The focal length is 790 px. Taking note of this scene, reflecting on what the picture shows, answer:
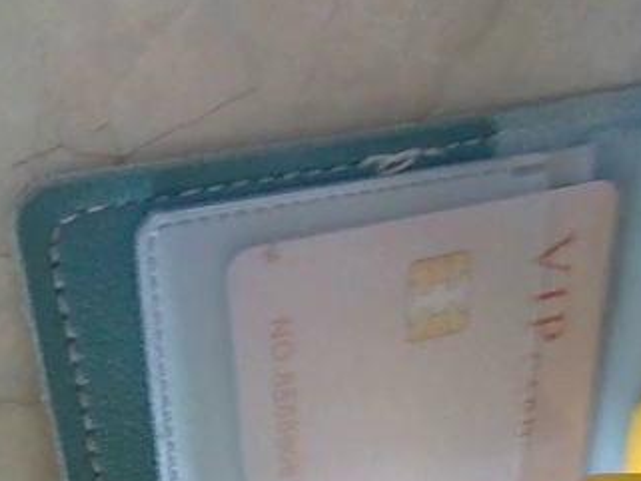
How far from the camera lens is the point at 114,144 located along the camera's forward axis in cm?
8.4

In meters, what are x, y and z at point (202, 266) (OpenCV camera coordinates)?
(-0.013, 0.003, 0.084)

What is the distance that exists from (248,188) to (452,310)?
0.101ft

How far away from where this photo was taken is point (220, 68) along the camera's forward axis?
8.7 cm

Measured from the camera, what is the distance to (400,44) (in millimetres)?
96

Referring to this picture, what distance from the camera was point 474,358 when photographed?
0.103 m

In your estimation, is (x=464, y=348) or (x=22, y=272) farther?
(x=464, y=348)

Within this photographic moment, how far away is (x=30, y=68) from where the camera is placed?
0.255ft

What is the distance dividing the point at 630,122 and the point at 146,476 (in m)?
0.079

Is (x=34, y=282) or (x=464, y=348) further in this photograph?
(x=464, y=348)

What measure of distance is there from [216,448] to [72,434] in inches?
0.65

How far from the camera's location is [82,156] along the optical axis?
0.083m

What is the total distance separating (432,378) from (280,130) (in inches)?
1.46

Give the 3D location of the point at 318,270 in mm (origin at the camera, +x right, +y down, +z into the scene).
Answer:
(0, 4, 90)

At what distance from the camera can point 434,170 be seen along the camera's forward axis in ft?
0.314

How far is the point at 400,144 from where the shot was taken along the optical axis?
9.6cm

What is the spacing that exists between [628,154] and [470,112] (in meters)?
0.024

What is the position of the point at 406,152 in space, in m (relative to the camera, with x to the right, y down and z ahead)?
(0.010, -0.010, 0.096)

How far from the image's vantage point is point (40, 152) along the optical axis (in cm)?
8.1

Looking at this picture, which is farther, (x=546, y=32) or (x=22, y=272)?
(x=546, y=32)

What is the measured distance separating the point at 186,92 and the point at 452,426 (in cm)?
5.6
